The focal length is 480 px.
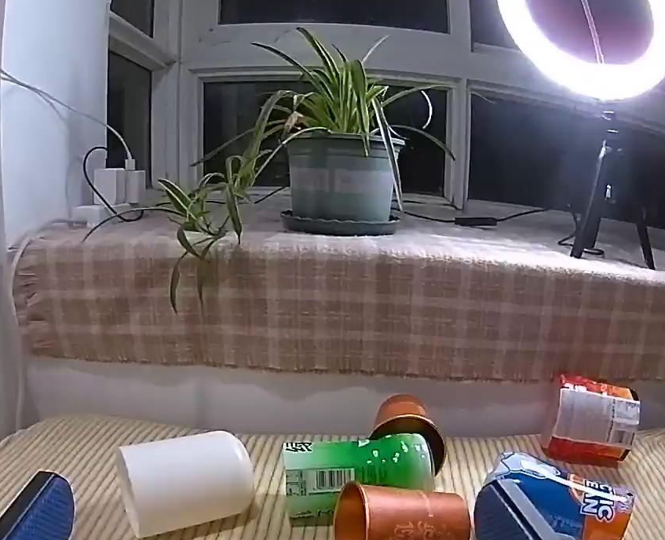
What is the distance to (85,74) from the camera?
0.62 meters

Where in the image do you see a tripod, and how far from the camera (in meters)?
(590, 12), 0.507 meters

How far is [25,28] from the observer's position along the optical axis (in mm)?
452

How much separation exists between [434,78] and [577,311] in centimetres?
83.8

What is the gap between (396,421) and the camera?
396 mm

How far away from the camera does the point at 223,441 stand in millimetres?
344

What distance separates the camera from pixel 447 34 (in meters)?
1.11

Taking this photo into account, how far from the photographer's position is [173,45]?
1064 mm

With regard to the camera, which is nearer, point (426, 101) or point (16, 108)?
point (16, 108)

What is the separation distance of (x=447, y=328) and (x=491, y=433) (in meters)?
0.14

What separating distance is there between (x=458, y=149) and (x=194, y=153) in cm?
66.1

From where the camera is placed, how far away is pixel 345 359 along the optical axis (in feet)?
1.60

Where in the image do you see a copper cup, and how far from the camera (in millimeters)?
(402,530), 271 millimeters

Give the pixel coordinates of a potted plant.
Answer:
(343, 169)

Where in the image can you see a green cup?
[360,472]

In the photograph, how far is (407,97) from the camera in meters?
1.18

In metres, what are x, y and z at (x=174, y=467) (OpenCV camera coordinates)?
(-0.110, 0.138, 0.308)

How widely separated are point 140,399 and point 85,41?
53.9 cm

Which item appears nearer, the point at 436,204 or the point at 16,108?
the point at 16,108

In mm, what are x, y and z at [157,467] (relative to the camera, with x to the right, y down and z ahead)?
(-121, 137, 302)

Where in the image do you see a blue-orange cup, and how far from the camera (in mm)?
[590, 514], 283 mm

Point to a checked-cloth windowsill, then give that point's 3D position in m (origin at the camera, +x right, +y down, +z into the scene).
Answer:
(378,310), at (0.046, 0.039, 0.477)

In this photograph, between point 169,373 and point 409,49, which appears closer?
point 169,373
